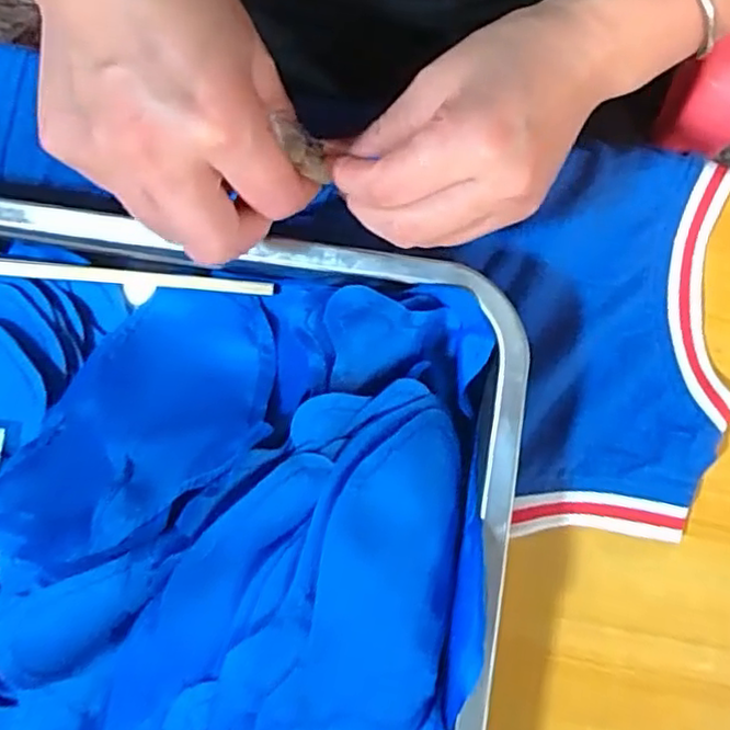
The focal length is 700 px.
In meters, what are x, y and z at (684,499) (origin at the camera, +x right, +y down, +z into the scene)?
(0.146, 0.058, 0.319)

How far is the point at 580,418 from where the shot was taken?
318 mm

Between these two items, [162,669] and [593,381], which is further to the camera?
[593,381]

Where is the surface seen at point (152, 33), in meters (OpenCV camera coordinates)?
(-0.067, -0.108, 0.221)

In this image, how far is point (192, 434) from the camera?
0.297 metres

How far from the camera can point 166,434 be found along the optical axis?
0.996ft

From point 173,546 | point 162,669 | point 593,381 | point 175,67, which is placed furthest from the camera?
point 593,381

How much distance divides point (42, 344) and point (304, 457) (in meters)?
0.145

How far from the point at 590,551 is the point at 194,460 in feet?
0.583

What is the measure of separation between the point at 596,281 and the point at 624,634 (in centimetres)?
16.1

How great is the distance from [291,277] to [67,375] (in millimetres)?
102

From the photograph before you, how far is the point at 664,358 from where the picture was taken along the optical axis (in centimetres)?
30.8

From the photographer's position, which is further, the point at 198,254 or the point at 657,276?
the point at 657,276

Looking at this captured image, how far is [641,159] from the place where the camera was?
301 mm

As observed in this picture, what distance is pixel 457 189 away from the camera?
23.5cm

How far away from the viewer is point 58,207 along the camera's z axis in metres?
0.352

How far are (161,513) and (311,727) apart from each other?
9.9cm

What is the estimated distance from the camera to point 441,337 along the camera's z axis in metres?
0.309

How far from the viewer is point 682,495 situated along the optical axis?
0.319m

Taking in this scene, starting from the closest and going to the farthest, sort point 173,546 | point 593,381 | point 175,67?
point 175,67 < point 173,546 < point 593,381

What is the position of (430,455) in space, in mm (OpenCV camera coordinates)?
(28, 31, 287)

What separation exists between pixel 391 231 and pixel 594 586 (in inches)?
7.66
